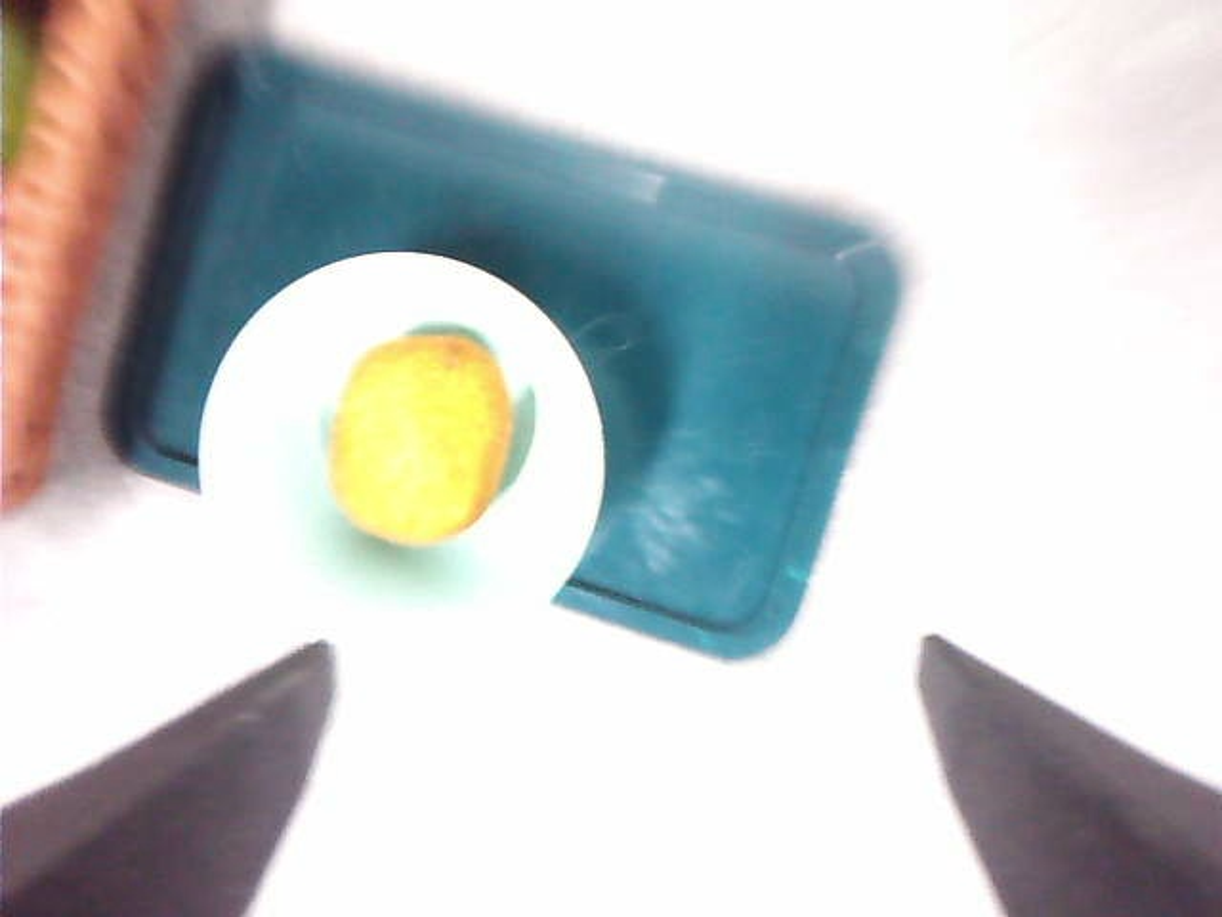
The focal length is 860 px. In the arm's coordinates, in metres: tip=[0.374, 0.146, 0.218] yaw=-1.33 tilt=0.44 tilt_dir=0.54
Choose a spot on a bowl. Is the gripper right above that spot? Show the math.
Bowl: at (556, 423)
Spot straight below the gripper: (695, 566)
Offset right in the image ≈ -0.044 m
Offset up in the image ≈ 0.048 m
Image right, in the arm's axes = (cos(yaw), sin(yaw)) = (cos(-1.33), sin(-1.33)) = (0.238, -0.971)
Image up, in the arm's axes = (-sin(yaw), cos(yaw)) = (0.971, 0.238)
Move = offset right × image right + offset up × image up = -0.044 × (0.238, -0.971) + 0.048 × (0.971, 0.238) = (0.036, 0.054) m
Goal = tip + move = (0.374, 0.146) + (0.036, 0.054) = (0.410, 0.200) m
Distance to move = √(0.036² + 0.054²) = 0.065 m
Lined up (within 0.02 m)? 0.065 ≥ 0.02, so no
